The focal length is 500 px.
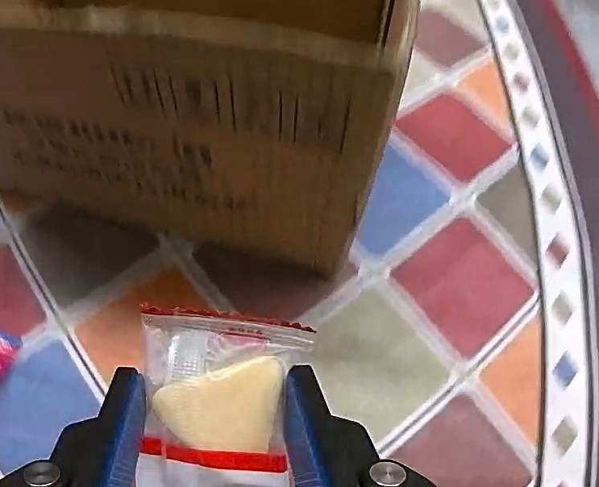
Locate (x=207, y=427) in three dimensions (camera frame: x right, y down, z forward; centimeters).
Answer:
(-2.1, 4.4, 11.2)

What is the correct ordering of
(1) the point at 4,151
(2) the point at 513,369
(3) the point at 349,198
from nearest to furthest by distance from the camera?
(3) the point at 349,198 → (1) the point at 4,151 → (2) the point at 513,369

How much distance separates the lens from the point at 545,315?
0.865ft

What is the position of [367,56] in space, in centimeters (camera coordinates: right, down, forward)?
(2.0, -5.2, 13.2)

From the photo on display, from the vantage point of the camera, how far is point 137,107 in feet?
0.56

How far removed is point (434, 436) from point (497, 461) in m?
0.04

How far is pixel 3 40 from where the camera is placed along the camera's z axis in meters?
0.14

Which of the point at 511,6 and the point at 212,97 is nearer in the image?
the point at 212,97

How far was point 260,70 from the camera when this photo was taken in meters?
0.14

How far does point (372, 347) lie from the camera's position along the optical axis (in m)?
0.25

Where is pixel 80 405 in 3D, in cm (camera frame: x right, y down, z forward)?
(-10.8, 8.3, 22.4)

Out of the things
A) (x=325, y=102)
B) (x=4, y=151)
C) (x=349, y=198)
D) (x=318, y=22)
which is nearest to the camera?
(x=325, y=102)

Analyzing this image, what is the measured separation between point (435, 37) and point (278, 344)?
1.080 feet

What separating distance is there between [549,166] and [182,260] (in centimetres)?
25.1

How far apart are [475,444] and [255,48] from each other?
212mm

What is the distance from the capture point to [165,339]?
0.380ft

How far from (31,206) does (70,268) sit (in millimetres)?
55

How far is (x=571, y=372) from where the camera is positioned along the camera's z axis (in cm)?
24.9

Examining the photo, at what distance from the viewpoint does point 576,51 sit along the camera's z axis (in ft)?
1.21

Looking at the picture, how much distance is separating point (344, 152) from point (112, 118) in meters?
0.09

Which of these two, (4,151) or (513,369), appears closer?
(4,151)

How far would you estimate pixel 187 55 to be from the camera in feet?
0.46

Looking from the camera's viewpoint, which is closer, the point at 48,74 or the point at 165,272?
the point at 48,74
